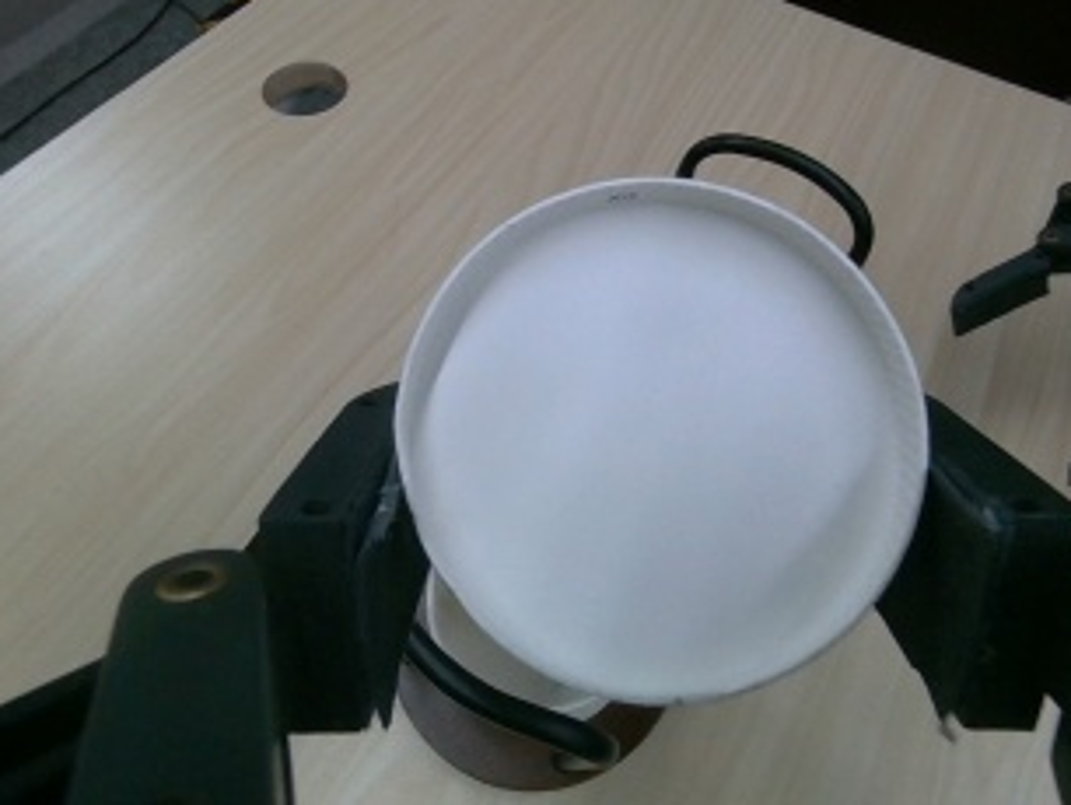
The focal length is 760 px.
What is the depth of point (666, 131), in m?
0.440
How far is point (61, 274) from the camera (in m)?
0.361
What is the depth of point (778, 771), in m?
0.266
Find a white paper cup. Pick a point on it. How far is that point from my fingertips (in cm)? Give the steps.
Where the fingertips would meet: at (633, 428), depth: about 11.2 cm
White paper cup: at (663, 446), depth: about 8.0 cm
Forward = object depth - fingertip depth = 8.0 - 11.2 = -3.2 cm
Right of the fingertips: about 0.0 cm
Down from the fingertips: about 0.0 cm
Distance = sqrt(forward^2 + right^2 + down^2) = sqrt((-3.2)^2 + 0.0^2 + 0.0^2) = 3.2 cm
